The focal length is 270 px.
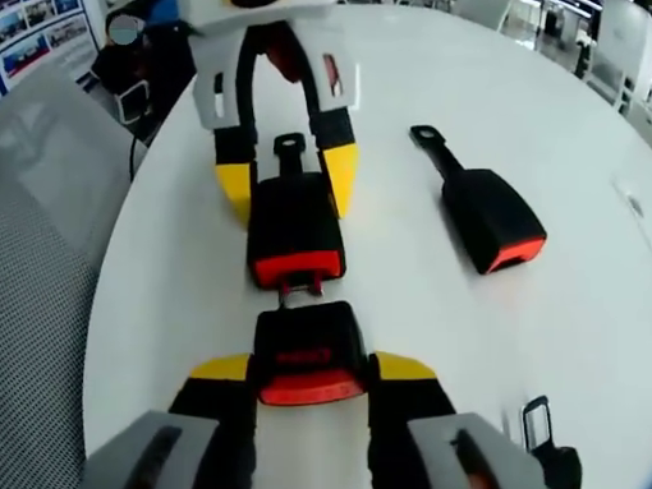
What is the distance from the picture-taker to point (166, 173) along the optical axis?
22.6 centimetres

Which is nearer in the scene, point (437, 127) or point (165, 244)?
point (165, 244)

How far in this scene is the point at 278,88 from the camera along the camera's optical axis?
12.19 inches

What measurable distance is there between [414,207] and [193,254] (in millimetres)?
157

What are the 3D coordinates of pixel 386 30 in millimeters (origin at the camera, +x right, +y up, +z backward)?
(173, 556, -526)

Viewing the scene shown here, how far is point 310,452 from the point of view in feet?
0.332

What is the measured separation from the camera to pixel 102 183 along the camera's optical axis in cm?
20.5

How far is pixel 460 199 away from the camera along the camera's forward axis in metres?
0.157

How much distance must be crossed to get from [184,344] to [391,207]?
0.523ft

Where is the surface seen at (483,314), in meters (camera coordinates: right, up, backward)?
(0.092, -0.041, -0.134)

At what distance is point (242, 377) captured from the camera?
3.24 inches

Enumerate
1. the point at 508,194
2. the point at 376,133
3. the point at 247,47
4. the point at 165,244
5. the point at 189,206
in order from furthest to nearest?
the point at 376,133 > the point at 189,206 > the point at 165,244 > the point at 508,194 > the point at 247,47

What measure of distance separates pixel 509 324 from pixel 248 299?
0.156 m

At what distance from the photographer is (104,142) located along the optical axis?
208 millimetres

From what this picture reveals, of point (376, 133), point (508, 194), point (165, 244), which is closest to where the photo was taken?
point (508, 194)

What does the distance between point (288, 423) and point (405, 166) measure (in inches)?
7.68

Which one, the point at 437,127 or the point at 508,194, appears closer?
the point at 508,194

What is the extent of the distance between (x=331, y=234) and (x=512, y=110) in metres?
0.334

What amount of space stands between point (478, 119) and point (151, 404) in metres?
0.388

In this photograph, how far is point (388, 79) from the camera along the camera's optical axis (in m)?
0.309

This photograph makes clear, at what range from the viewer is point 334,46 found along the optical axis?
0.406 ft

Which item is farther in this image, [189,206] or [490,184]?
[189,206]

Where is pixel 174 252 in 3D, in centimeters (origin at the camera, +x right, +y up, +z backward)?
(-10.8, -0.6, -17.1)
